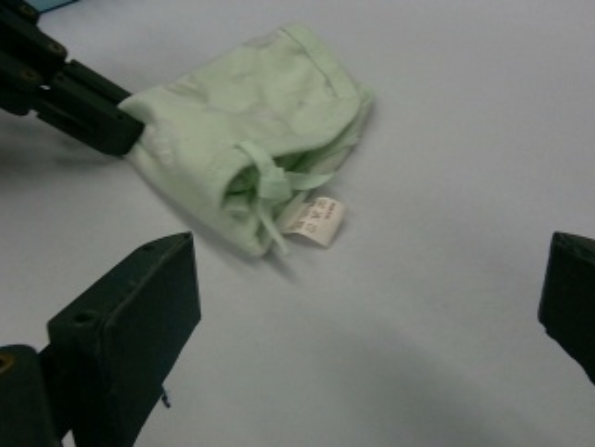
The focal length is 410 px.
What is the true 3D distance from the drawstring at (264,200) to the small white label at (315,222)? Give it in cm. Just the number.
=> 2.5
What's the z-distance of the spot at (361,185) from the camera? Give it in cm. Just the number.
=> 18.7
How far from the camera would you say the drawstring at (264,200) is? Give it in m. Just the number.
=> 0.162
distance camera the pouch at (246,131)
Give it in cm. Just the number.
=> 18.0
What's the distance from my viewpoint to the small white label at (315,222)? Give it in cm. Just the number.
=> 17.4
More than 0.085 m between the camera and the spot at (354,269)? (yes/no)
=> yes
